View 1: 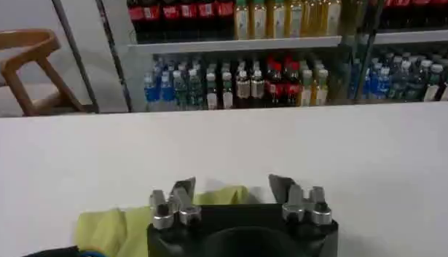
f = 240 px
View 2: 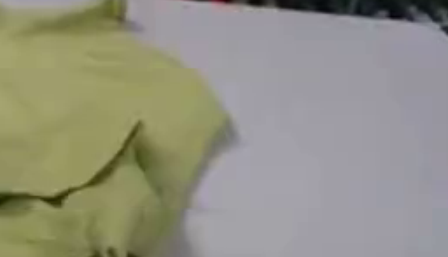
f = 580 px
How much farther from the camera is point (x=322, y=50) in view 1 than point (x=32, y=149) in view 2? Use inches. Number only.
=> 34.3
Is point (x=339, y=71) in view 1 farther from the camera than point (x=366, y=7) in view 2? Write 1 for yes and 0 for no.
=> 0
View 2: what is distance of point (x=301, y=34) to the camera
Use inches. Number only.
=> 22.1
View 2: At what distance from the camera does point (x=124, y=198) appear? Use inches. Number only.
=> 10.8
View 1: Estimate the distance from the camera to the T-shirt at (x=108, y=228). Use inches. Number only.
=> 8.0
